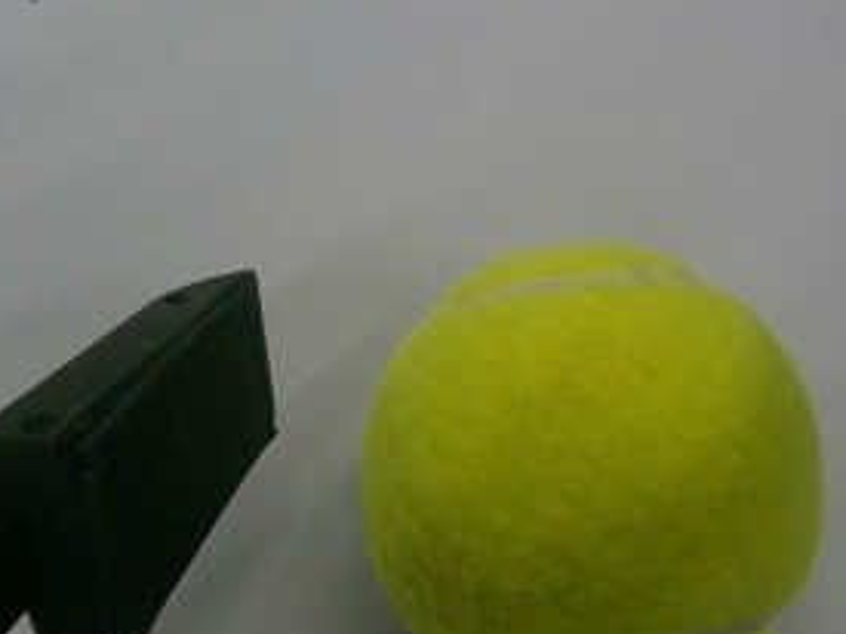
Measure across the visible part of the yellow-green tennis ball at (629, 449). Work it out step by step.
Physical span ≈ 5.7 cm
Edges: (364, 449), (816, 449)
Apparent span = 816 − 364 = 452 px
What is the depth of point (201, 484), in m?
0.07
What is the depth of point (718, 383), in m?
0.07
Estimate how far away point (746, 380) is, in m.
0.08
